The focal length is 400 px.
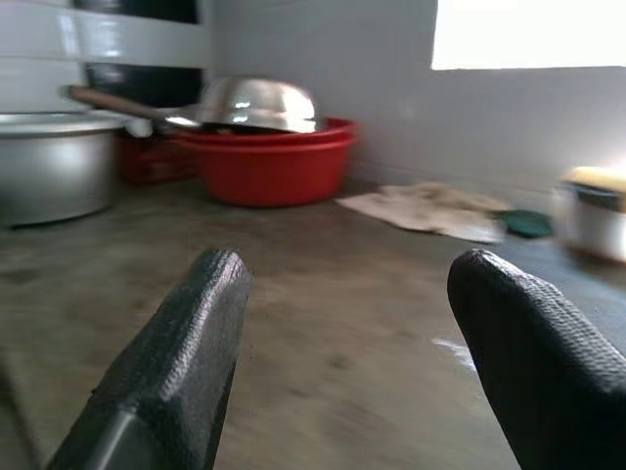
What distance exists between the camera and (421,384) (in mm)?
239

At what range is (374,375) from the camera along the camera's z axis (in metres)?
0.246

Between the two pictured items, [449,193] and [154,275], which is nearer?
[154,275]

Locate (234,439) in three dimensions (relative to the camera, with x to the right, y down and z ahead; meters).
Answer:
(-0.040, 0.105, 0.199)

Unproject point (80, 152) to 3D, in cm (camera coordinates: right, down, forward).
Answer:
(-28.9, -9.7, 49.0)

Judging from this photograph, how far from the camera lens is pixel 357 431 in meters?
0.205

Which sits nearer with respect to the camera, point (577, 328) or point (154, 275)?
point (577, 328)

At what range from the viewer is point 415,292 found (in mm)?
346

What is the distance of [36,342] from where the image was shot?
0.274 meters

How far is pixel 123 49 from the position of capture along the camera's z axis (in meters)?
0.844

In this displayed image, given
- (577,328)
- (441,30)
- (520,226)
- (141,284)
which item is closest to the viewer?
(577,328)

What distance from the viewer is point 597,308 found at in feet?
1.053

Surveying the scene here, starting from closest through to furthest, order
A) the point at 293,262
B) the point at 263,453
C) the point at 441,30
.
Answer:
the point at 263,453
the point at 293,262
the point at 441,30

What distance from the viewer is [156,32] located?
0.877 meters

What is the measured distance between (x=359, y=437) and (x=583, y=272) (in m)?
0.305

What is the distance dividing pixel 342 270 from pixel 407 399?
170mm

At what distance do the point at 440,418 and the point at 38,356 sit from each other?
0.254 meters

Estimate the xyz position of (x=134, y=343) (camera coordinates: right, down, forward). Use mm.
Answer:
(-28, 18, 62)

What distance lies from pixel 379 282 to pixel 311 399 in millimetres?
157

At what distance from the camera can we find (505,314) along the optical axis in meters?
0.077

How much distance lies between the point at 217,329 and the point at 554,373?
57 mm

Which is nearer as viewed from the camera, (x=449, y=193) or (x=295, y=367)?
(x=295, y=367)

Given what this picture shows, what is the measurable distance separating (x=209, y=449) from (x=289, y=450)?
0.469 feet
